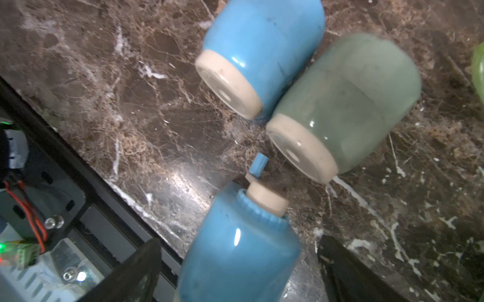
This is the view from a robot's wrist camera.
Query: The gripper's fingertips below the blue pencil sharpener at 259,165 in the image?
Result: yes
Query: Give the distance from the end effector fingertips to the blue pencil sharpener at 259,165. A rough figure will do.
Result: 65 mm
